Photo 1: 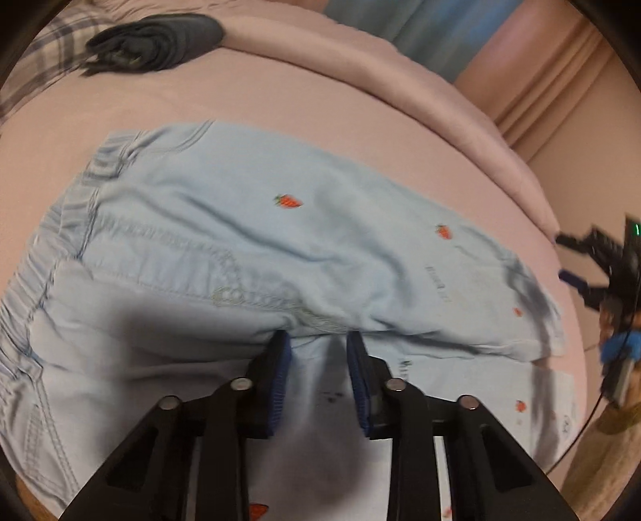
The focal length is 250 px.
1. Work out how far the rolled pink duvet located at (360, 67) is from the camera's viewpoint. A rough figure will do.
approx. 354 millimeters
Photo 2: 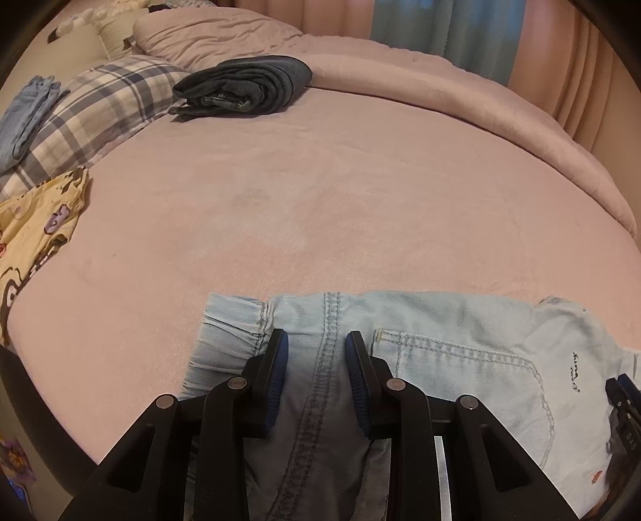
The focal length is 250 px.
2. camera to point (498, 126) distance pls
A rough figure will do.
approx. 361 millimeters
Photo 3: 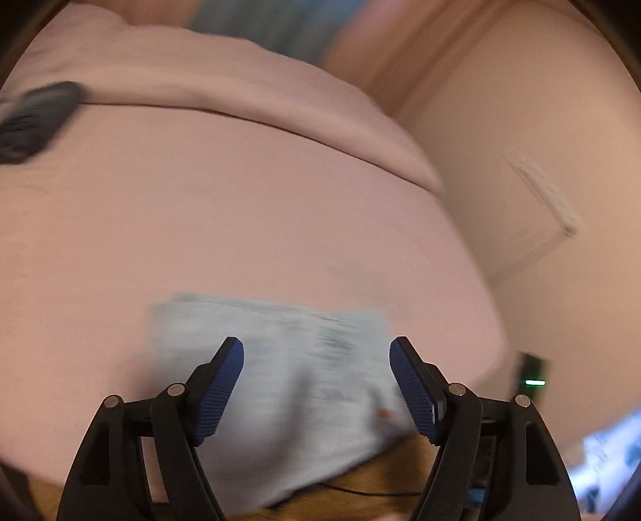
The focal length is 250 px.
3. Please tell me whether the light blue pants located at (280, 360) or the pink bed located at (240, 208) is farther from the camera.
the pink bed
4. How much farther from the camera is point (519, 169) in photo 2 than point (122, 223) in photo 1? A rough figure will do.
192 millimeters
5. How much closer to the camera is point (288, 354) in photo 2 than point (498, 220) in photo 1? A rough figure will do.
244 millimeters
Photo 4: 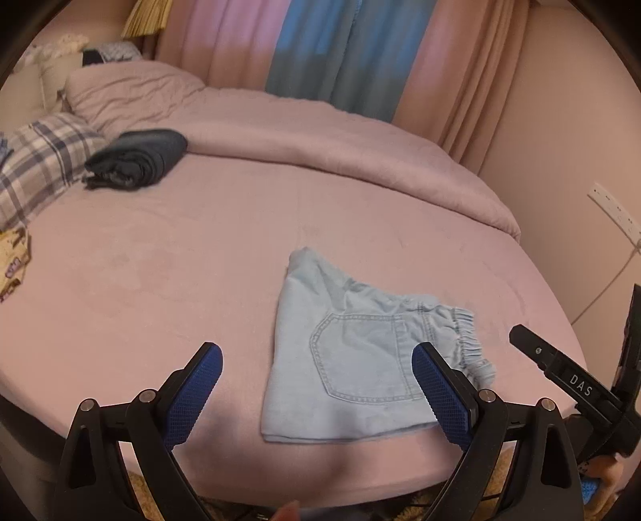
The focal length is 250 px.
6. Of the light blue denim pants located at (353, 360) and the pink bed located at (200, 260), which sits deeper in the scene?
the pink bed
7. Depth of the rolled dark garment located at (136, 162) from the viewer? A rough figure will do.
approx. 364 millimeters
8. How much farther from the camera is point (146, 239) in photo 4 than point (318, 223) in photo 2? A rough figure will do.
130 millimeters
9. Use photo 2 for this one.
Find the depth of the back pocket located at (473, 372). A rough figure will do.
approx. 109 millimeters
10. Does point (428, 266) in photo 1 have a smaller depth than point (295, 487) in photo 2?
no
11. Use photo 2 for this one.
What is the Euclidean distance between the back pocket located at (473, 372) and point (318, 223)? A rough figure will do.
approx. 142 millimeters
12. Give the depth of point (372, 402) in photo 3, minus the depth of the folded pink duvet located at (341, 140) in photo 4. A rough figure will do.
-390 millimeters
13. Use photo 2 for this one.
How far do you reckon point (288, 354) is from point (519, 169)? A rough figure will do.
approx. 463 millimeters
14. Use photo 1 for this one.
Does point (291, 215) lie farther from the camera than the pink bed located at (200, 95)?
no
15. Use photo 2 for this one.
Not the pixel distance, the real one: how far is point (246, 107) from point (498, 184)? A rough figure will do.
approx. 370 millimeters
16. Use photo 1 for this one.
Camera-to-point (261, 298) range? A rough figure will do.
approx. 115 millimeters
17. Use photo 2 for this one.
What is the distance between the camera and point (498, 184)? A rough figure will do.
approx. 248 millimeters
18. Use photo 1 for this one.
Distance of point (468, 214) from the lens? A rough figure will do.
approx. 296 millimeters
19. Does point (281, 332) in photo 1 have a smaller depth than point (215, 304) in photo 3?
yes
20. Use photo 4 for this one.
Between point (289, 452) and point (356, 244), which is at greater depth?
point (356, 244)
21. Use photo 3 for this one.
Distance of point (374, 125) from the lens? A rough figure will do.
approx. 677 millimeters
